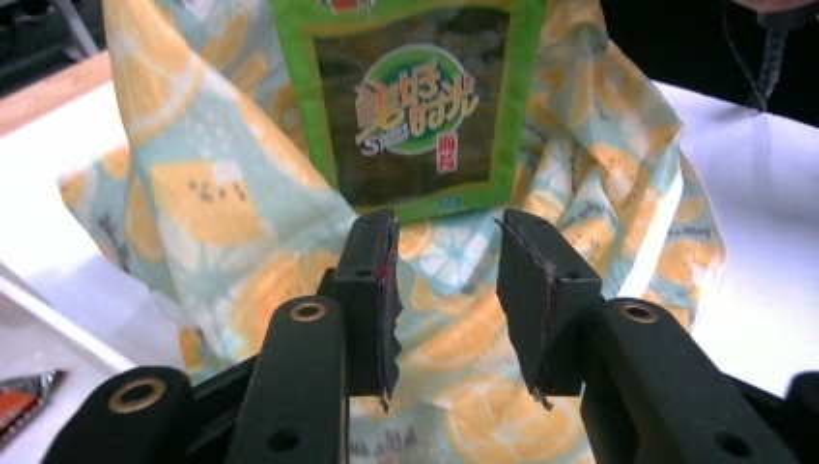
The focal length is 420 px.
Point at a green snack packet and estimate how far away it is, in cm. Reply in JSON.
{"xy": [410, 70], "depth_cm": 17.2}
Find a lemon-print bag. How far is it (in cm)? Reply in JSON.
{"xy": [209, 209], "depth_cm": 10.4}
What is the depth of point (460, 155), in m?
0.208
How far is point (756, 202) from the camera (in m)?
0.269
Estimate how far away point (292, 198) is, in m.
0.114
